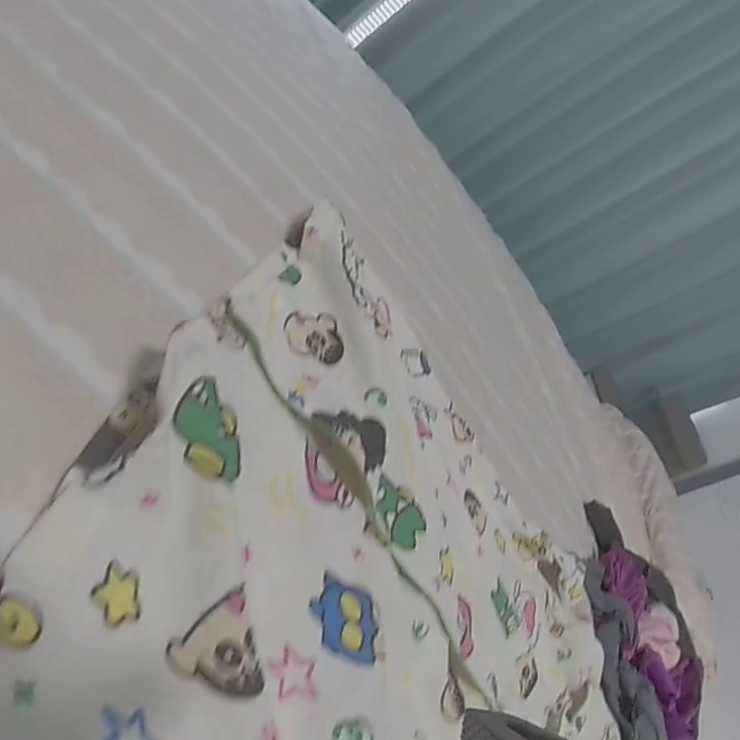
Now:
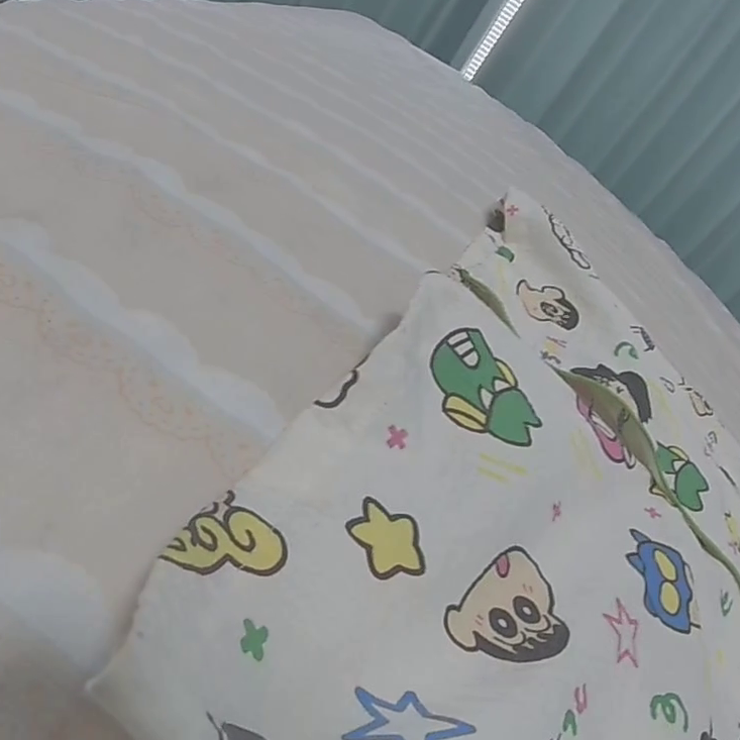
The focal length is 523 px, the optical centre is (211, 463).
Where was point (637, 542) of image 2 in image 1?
[325, 587]
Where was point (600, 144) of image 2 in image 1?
[465, 132]
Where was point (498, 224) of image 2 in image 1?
[296, 241]
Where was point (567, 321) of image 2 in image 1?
[330, 356]
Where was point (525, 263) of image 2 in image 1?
[308, 289]
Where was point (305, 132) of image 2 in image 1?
[112, 123]
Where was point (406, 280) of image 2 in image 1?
[163, 321]
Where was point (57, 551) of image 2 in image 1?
out of view
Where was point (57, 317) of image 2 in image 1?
out of view
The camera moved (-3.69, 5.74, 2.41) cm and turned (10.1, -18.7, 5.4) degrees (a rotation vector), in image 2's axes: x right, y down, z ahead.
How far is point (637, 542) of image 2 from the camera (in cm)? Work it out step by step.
Match in image 1: (325, 587)
Lens distortion: too large to triangulate
Depth ≈ 16.4 cm
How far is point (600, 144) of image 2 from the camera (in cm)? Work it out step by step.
Match in image 1: (465, 132)
Lens distortion: too large to triangulate
Depth ≈ 106.4 cm
